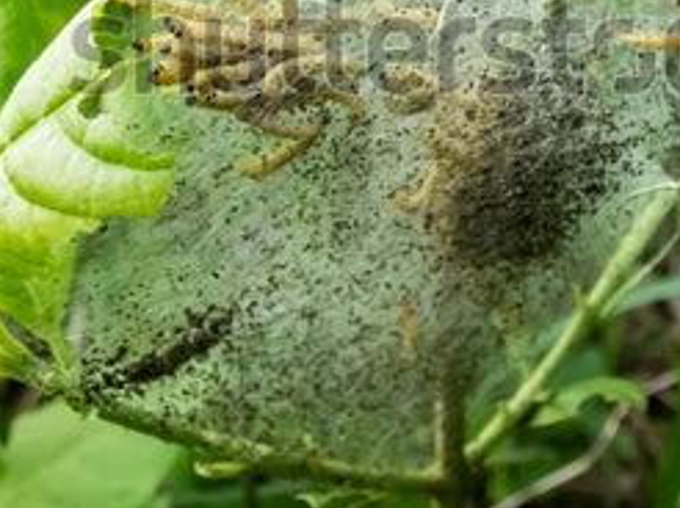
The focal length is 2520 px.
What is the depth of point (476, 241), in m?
0.34
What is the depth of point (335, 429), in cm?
37.3
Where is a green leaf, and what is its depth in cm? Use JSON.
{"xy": [59, 175], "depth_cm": 29.2}
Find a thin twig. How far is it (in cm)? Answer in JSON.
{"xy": [576, 327], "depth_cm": 36.2}
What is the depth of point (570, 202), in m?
0.35
